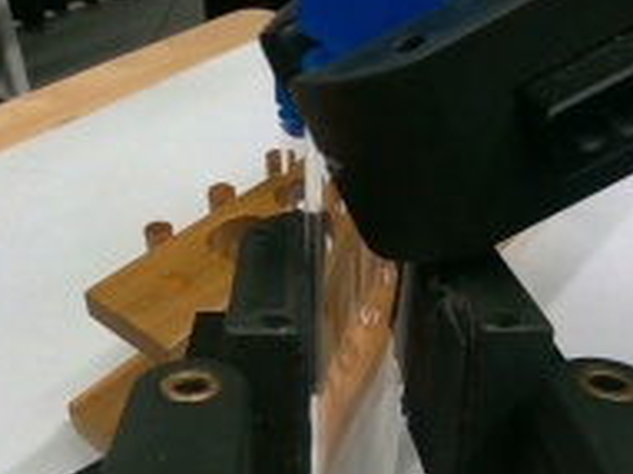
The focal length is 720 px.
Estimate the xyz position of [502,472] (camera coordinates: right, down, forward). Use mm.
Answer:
(20, 25, 77)

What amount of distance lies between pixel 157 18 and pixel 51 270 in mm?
2175

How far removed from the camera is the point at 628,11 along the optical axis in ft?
0.23

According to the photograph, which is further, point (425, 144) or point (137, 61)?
point (137, 61)

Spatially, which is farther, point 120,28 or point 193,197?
point 120,28

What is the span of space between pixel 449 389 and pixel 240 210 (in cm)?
15.5

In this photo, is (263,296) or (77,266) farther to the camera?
(77,266)

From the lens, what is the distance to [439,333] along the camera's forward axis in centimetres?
7.6

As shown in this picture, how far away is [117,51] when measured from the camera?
83.64 inches

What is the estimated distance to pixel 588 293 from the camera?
32.3 centimetres

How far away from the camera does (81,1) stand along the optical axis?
2.37 metres

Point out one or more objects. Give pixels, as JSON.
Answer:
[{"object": "clear test tube", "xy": [326, 349]}]

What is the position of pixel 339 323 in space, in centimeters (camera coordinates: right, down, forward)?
(0.3, 1.0, 8.2)

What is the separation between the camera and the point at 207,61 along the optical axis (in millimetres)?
527

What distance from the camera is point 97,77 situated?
555mm

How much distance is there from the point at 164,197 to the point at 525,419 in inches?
12.93

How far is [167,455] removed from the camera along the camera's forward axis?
61 mm

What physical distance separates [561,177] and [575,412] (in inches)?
0.92
